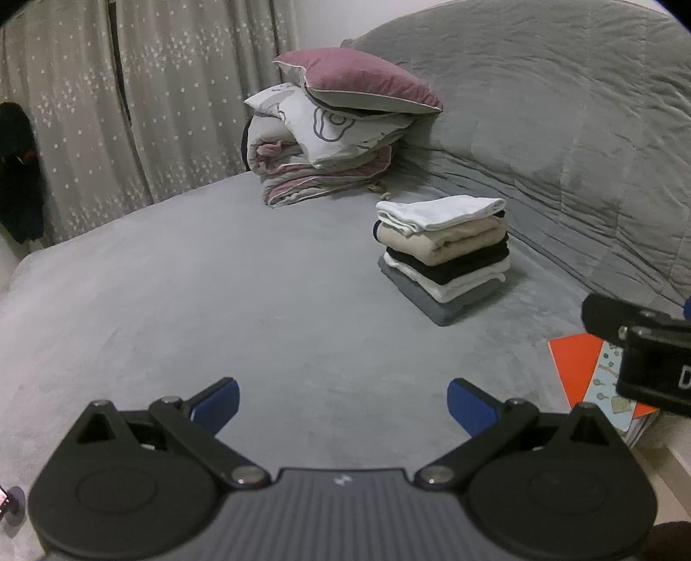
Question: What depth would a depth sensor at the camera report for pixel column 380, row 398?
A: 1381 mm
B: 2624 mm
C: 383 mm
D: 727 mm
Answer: C

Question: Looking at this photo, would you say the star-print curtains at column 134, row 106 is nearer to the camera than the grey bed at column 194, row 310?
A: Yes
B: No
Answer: B

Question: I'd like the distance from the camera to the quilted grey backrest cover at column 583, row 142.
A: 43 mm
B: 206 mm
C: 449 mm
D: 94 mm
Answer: C

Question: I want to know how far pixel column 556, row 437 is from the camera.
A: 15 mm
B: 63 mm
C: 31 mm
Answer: B

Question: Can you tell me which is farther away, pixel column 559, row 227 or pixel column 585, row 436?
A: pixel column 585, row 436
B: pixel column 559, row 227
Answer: B

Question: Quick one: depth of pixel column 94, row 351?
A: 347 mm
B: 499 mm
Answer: B

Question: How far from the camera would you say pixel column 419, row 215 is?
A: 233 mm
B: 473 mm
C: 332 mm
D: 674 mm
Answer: B

